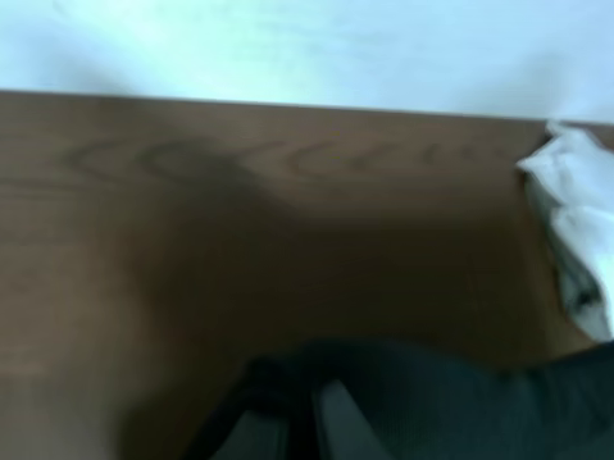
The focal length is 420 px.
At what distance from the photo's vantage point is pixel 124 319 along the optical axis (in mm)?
459

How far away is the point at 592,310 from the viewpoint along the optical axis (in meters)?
0.641

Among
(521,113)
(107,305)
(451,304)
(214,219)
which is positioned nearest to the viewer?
(107,305)

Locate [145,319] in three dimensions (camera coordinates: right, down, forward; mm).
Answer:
(-182, 101, 466)

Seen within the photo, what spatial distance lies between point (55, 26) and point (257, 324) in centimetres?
40.1

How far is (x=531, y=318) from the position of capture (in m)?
0.639

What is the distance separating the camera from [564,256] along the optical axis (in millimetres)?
685

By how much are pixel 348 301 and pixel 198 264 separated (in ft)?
0.656

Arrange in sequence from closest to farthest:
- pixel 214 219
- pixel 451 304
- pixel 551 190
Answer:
pixel 214 219
pixel 451 304
pixel 551 190

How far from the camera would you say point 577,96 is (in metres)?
0.789

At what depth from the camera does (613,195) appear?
733mm

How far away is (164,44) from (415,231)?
0.428 metres

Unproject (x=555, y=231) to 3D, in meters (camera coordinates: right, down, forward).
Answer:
(0.415, 0.002, 0.696)

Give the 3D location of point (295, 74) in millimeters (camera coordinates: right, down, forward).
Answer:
(-17, -219, 586)

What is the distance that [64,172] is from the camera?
50.3cm

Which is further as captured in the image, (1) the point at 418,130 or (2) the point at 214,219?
(1) the point at 418,130

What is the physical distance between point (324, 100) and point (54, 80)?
37.0 cm

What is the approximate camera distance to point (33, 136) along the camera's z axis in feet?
1.664

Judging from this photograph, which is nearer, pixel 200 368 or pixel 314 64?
pixel 200 368

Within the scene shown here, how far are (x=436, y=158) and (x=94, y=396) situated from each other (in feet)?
1.975

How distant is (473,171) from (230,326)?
49.7cm

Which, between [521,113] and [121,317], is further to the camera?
[521,113]

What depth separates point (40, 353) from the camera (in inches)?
16.57
